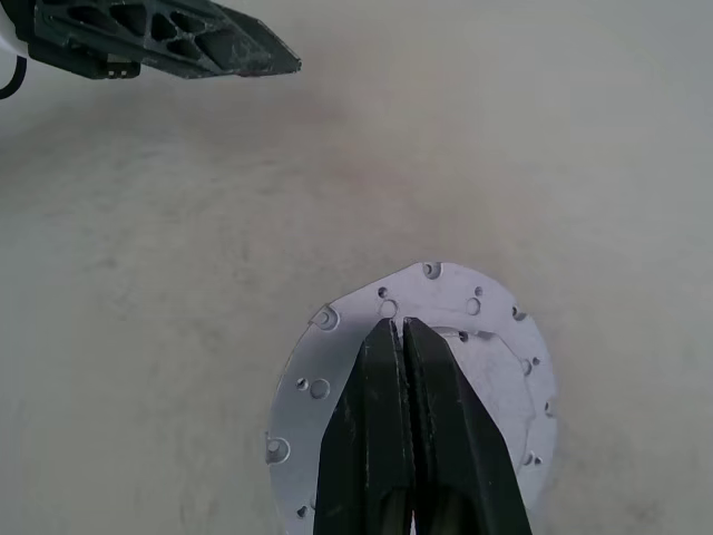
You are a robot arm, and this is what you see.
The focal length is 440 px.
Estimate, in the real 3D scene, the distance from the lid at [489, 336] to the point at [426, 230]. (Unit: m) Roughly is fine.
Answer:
roughly 0.09m
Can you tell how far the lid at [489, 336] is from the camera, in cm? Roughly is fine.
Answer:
It's 12cm away.
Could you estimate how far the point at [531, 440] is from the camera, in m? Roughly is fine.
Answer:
Roughly 0.12m from the viewpoint.
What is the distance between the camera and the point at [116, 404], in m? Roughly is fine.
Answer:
Close to 0.18m.
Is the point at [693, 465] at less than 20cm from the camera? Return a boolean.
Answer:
true
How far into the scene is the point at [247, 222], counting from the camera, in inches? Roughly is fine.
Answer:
9in.
